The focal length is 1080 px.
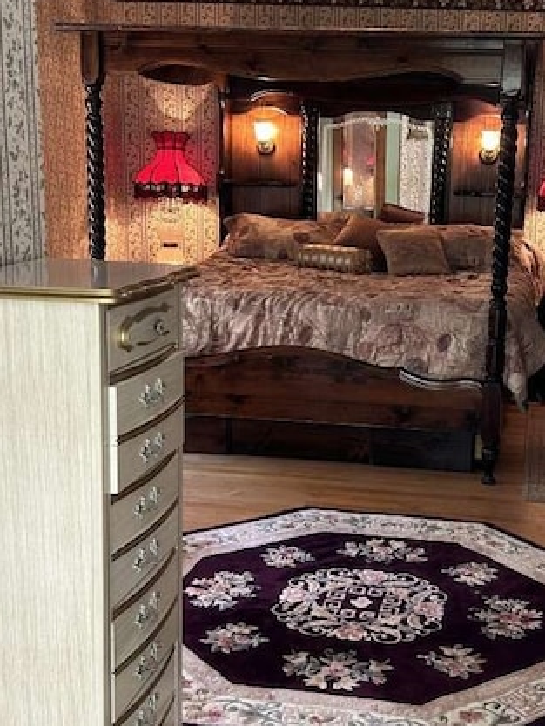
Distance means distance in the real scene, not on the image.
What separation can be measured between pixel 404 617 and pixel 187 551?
0.93 meters

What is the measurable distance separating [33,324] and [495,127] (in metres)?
5.18

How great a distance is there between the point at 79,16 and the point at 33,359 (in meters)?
5.13

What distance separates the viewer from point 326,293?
521cm

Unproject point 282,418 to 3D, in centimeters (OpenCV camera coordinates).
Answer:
(5, 27, 520)

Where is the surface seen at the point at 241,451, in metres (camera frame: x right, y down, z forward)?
(-0.15, 0.44, 5.33)

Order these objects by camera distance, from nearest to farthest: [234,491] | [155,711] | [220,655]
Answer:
[155,711], [220,655], [234,491]

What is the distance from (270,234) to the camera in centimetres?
648

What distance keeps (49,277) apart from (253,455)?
3336mm

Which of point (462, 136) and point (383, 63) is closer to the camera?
point (383, 63)

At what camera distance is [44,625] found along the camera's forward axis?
79.2 inches

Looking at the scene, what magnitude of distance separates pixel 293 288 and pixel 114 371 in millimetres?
3414

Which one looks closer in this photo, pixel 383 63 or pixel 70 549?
pixel 70 549

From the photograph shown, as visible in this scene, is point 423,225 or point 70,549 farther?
point 423,225

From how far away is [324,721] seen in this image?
2.90 meters

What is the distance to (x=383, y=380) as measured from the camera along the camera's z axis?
5044 mm

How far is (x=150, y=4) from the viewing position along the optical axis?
23.0ft

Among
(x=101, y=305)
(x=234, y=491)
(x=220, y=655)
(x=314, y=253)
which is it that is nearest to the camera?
(x=101, y=305)

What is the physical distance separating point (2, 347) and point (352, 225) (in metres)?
4.68

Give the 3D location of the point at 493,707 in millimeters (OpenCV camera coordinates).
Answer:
(613, 956, 2955)

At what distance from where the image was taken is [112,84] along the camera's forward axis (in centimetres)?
717

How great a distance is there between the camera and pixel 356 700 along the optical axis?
300 cm

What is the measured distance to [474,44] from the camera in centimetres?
481
